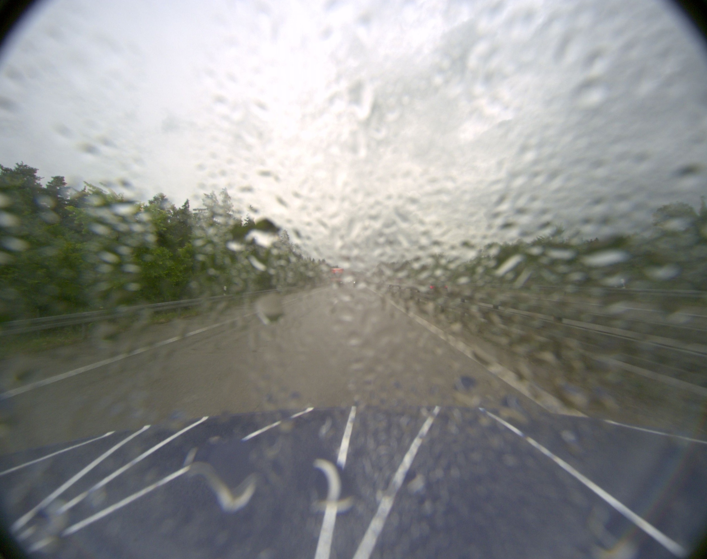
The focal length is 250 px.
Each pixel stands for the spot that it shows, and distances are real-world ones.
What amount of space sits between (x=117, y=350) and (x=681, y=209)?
2752cm

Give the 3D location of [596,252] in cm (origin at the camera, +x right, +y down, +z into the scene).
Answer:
(2022, -248, 2082)

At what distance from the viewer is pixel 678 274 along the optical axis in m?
14.1

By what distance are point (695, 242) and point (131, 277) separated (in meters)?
30.3

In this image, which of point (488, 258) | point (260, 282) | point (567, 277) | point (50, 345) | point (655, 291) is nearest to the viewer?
point (50, 345)

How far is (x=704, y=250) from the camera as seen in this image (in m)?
13.5

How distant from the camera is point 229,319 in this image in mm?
11074

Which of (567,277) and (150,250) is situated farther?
(567,277)

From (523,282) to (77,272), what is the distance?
35.6 meters

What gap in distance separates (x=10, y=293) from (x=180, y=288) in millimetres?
7935

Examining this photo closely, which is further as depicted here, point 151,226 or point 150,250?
point 151,226

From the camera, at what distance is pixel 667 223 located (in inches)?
574

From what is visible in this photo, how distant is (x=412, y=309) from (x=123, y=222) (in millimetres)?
14597

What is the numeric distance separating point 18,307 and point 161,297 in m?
5.60

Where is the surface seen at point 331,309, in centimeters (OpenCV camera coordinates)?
(-130, 149, 1362)

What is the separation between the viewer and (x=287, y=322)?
981 centimetres

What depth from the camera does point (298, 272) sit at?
44291 mm

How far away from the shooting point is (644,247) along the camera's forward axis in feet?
51.3

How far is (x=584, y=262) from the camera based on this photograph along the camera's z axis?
20.9 m

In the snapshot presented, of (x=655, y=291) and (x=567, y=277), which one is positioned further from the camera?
(x=567, y=277)

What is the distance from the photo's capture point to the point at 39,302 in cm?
924

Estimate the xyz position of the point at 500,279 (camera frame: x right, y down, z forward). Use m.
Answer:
(19.64, -0.32, 33.54)

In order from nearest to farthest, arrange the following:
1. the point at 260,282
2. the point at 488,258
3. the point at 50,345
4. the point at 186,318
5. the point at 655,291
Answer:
the point at 50,345 < the point at 186,318 < the point at 655,291 < the point at 260,282 < the point at 488,258
